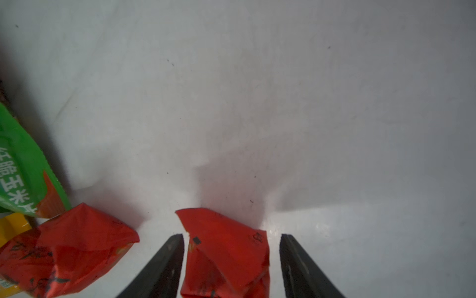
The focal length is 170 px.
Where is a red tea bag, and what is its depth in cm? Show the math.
Location: (226, 255)
Endpoints: (187, 253), (269, 253)
Apparent size = 269 - 187 = 82 px
True size ≈ 4.1 cm
Distance from the camera = focal length · true size / apparent size = 170 · 4.1 / 82 = 8.5 cm
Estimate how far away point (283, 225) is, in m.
0.106
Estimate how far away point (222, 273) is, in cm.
7.0
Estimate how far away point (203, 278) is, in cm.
7.6
